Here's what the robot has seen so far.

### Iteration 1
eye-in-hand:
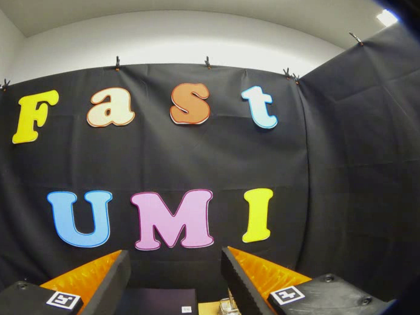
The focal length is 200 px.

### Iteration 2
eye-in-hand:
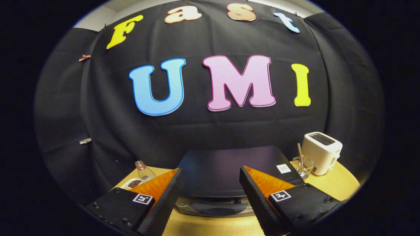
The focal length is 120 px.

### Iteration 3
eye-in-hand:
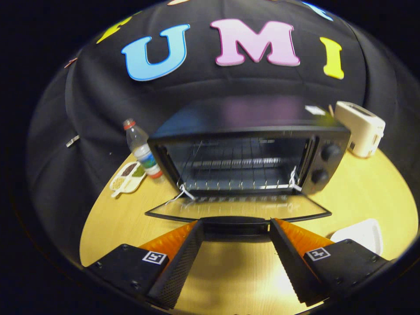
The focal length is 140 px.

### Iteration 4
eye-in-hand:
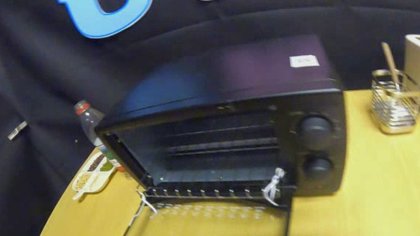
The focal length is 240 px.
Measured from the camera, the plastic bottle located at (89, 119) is 17.0 inches away.
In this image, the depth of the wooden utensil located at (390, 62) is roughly 14.8 inches.
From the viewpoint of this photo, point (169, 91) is 13.0 inches away.
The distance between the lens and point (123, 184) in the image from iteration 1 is 31.1 inches.
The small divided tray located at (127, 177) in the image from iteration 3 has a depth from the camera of 17.5 inches.
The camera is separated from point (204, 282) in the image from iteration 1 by 30.5 inches.
